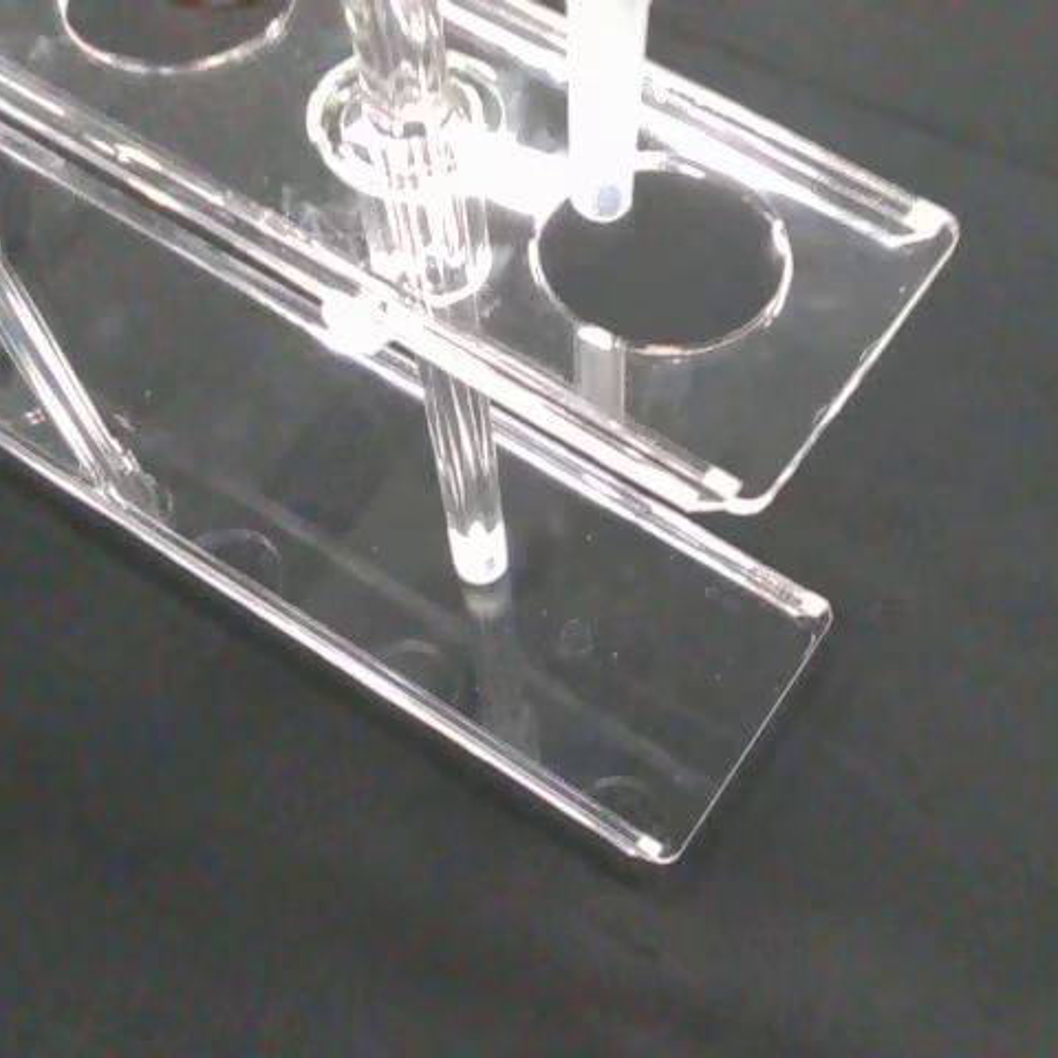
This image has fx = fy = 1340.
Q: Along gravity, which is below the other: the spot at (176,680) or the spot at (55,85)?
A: the spot at (176,680)
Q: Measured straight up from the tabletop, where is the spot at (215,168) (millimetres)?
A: 180 mm
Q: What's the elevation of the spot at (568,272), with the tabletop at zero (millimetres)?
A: 182 mm
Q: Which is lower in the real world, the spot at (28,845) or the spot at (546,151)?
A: the spot at (28,845)
